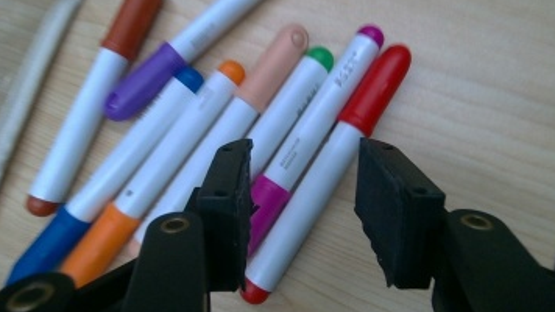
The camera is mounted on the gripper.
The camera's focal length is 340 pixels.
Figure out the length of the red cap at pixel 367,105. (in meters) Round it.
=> 0.04
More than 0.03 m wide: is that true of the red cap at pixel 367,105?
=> Nope
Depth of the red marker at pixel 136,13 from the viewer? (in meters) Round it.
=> 0.18
